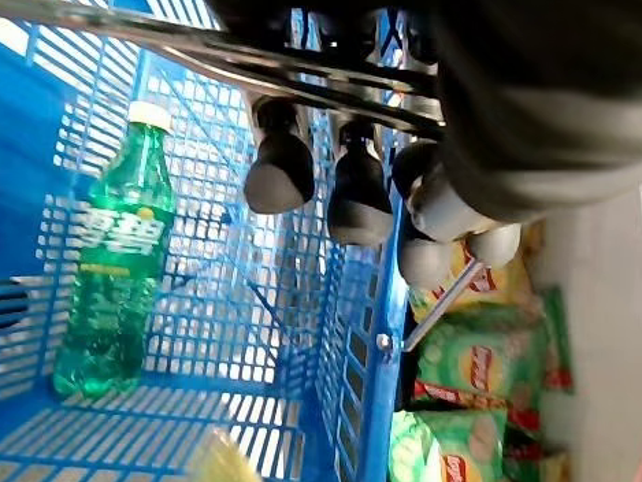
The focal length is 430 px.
In this picture, how far from the camera is the surface at (318, 247), in centimeters? Return JSON.

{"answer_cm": 44.4}

Estimate the camera's range to the surface at (477, 337). Use centimeters. Return JSON.

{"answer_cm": 67.1}

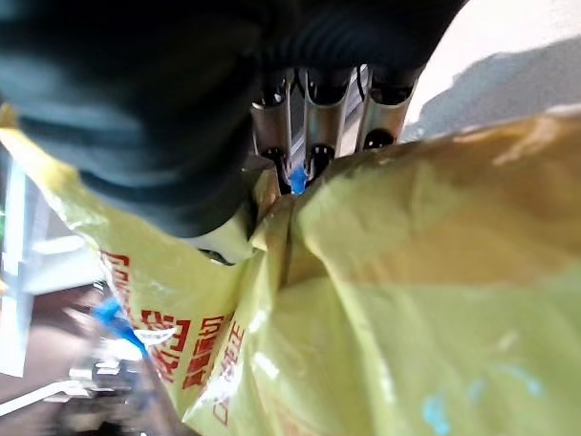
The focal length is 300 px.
In this picture, how far from the camera is the surface at (529, 415), in centimeters? Return JSON.

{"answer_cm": 6.5}

Estimate the camera's range to the surface at (321, 228). Use centimeters. Return JSON.

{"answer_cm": 10.5}

